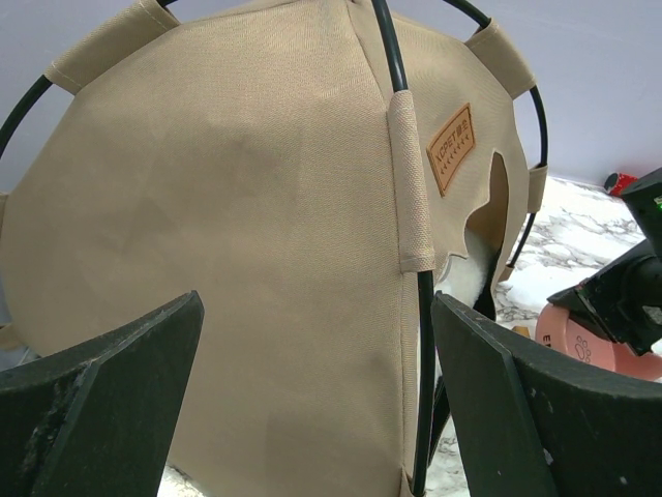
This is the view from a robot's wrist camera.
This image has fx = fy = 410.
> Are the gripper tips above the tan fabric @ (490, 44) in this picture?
no
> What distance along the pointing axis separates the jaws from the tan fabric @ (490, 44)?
around 19.2 cm
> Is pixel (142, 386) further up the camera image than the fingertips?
no
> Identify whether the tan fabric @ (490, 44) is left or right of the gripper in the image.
right
